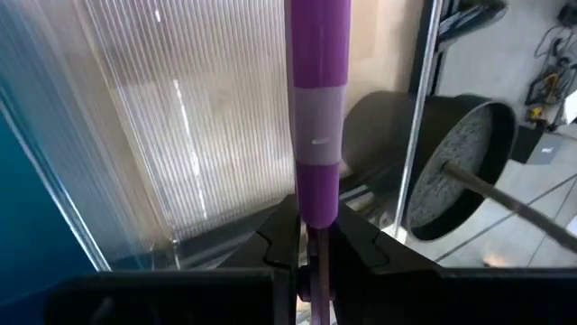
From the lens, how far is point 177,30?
171 millimetres

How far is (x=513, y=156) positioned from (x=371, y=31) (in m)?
2.800

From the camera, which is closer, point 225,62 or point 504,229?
point 225,62

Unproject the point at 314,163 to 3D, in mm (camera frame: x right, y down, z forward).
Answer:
(6, 1, 69)

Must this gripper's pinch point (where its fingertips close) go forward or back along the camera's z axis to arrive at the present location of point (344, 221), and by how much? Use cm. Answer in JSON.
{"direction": "back", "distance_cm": 2.8}

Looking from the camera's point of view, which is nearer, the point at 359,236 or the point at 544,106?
the point at 359,236

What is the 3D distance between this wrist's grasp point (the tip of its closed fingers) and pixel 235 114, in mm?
125

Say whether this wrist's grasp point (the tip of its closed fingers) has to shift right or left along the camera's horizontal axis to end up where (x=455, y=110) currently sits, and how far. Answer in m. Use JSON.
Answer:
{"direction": "right", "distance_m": 0.097}

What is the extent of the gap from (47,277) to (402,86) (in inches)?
12.88

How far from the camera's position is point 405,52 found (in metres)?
0.271

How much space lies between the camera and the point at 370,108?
0.855 ft

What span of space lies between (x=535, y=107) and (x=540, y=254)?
319.1 cm

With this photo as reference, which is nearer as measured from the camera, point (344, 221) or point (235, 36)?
point (344, 221)

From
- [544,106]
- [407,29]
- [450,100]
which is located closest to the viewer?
[450,100]

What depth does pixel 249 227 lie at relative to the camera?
25.6 centimetres

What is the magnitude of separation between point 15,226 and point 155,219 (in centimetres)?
7.7

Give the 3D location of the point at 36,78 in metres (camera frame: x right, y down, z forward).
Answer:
(-0.128, -0.041, 0.149)

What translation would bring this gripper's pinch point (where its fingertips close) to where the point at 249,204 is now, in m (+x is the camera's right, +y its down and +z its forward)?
(-0.044, 0.020, 0.147)

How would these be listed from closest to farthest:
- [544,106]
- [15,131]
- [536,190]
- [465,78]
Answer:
1. [15,131]
2. [465,78]
3. [544,106]
4. [536,190]

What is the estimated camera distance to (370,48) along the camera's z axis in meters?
0.249

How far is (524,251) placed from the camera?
4.235 meters

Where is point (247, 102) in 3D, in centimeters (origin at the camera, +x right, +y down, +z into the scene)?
(-2.9, -4.2, 21.4)

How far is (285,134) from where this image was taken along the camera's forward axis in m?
0.246

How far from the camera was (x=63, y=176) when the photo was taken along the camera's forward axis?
17.4 centimetres

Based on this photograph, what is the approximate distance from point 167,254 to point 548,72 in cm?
308.7

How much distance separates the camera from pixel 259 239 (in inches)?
2.81

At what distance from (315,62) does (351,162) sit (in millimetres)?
232
